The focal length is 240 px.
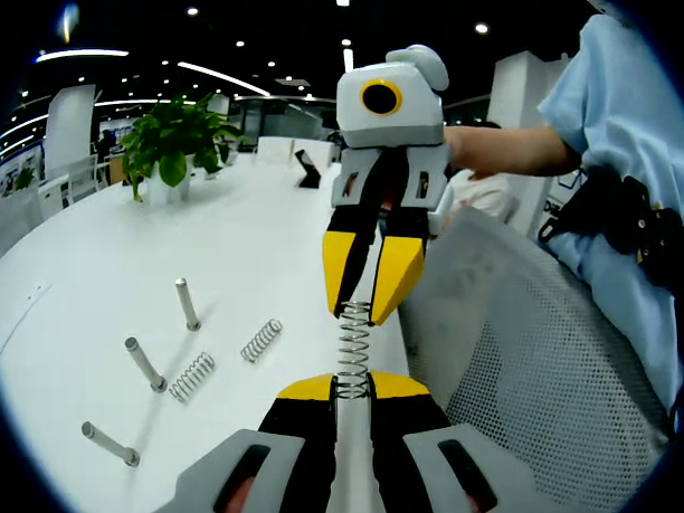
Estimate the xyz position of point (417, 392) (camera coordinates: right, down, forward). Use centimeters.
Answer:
(2.9, 5.3, 7.8)

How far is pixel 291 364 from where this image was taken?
20.1 centimetres

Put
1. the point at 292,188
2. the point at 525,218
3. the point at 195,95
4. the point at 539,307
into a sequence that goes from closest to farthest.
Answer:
the point at 539,307 → the point at 292,188 → the point at 525,218 → the point at 195,95

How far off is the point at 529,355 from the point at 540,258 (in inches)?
3.69

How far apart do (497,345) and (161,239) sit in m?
0.53

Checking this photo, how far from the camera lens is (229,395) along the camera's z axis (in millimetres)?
158

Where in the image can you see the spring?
(353, 344)

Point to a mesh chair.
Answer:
(538,362)

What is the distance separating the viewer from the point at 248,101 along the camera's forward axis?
4696mm

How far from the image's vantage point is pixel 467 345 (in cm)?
21.3

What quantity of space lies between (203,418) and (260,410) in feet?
0.16

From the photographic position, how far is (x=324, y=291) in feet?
1.02

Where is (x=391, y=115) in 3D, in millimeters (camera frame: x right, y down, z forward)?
(34, -98, 141)

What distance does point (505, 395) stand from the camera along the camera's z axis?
0.14 meters

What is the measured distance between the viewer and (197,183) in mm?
726

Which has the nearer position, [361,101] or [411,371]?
[361,101]

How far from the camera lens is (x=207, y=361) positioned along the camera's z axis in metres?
0.18

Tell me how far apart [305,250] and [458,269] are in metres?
0.25

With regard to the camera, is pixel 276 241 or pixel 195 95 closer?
pixel 276 241
